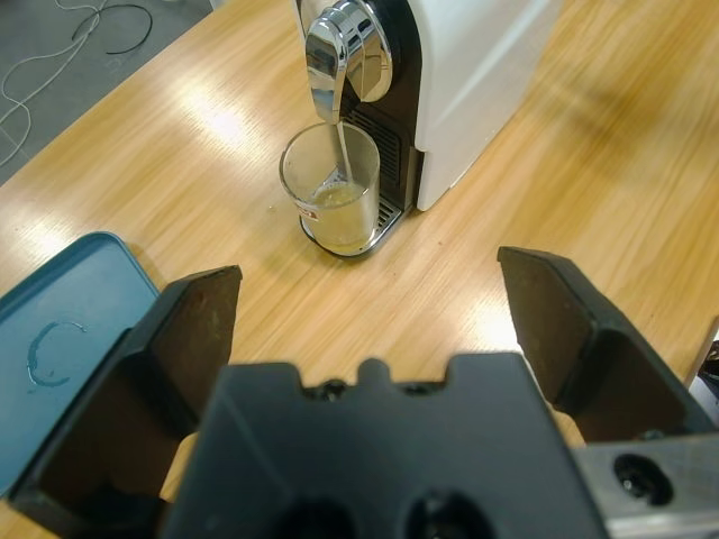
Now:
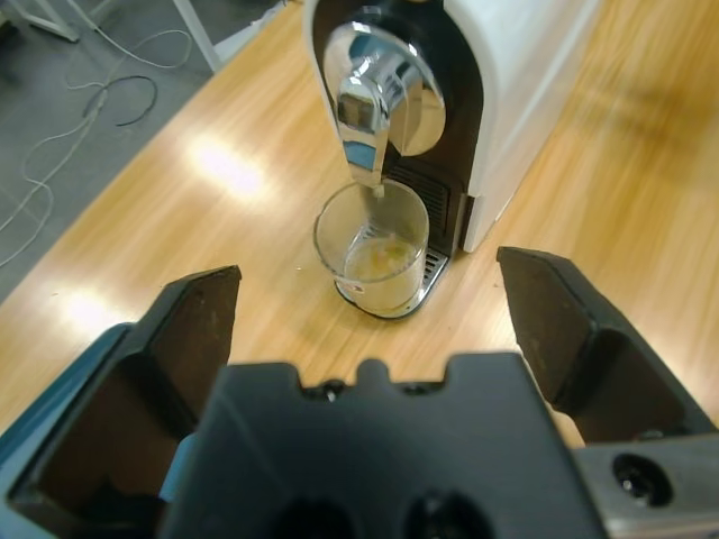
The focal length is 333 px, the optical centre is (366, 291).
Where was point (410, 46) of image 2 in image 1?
[367, 4]
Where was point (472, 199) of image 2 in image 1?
[421, 154]
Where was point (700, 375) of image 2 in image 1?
hidden
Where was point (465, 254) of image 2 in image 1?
[419, 212]
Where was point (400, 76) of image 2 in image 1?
[360, 30]
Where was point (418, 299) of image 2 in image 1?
[370, 242]
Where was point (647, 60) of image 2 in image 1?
[612, 64]
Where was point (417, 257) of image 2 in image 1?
[368, 196]
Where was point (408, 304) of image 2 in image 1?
[360, 246]
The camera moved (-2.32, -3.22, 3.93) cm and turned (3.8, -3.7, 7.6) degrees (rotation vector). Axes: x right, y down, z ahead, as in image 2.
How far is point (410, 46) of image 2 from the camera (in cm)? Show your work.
Match in image 1: (367, 4)
Lens distortion: small
Corrected for the turn = (367, 4) rotated by (-3.8, 3.7, -7.6) degrees = (353, 42)
Parallax in x = 353 − 410 = -57 px
Pixels from centre = 353 − 366 = -13 px
Depth = (focal length × move right − pixels from centre × move ahead) / parallax = (333 × (-2.32) − (-13) × 3.93) / (-57) = (-772.56 − (-51.09)) / (-57) = -721.47 / (-57) = 12.7 cm
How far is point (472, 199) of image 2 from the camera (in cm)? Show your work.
Match in image 1: (421, 154)
Lens distortion: small
Corrected for the turn = (421, 154) rotated by (-3.8, 3.7, -7.6) degrees = (425, 170)
Parallax in x = 425 − 472 = -47 px
Pixels from centre = 425 − 366 = 59 px
Depth = (focal length × move right − pixels from centre × move ahead) / parallax = (333 × (-2.32) − 59 × 3.93) / (-47) = (-772.56 − 231.87) / (-47) = -1004.43 / (-47) = 21.4 cm
